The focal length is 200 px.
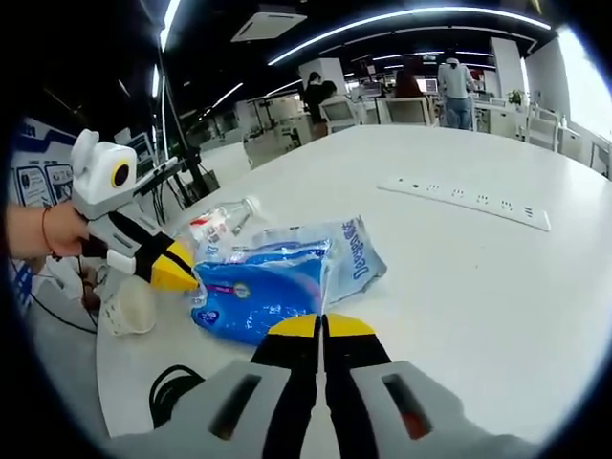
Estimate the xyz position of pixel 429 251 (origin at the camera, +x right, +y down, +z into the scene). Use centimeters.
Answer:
(11.6, 2.9, 18.0)

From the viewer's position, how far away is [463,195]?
0.239m

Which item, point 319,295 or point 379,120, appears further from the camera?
point 379,120

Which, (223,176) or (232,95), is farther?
(232,95)

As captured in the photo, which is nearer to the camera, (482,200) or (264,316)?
(264,316)

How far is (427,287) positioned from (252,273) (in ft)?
0.500

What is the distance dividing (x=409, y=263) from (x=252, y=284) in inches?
5.76

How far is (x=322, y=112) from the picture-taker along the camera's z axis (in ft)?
7.885

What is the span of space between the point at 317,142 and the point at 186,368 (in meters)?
0.777

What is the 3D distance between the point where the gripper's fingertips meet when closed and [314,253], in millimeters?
46

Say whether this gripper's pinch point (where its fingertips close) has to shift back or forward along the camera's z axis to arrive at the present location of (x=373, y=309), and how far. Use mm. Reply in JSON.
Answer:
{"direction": "forward", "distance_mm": 21}

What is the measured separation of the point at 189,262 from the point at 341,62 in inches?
247.29

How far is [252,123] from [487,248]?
18.675 ft

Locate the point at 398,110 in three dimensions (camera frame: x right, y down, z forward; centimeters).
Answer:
(79.9, -109.4, 161.4)

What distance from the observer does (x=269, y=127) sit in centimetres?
485.6

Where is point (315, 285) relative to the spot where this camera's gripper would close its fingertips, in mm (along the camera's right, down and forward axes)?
(-12, -12, 10)

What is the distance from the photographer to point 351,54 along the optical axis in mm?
4003

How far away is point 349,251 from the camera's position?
0.655 feet

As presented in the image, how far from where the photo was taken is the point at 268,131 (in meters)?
4.837

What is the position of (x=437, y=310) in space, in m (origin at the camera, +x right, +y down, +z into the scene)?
(0.097, 0.069, 0.128)

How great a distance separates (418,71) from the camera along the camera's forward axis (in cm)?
205.1

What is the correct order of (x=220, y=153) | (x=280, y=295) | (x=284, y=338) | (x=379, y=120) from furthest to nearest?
1. (x=379, y=120)
2. (x=220, y=153)
3. (x=280, y=295)
4. (x=284, y=338)

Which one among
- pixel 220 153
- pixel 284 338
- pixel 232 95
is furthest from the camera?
pixel 232 95

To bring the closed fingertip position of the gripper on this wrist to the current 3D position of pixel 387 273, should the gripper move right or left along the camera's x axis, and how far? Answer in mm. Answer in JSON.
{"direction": "right", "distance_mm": 56}

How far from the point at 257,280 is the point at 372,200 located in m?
0.201

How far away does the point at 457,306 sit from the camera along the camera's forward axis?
12.3 centimetres

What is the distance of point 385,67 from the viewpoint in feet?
12.264
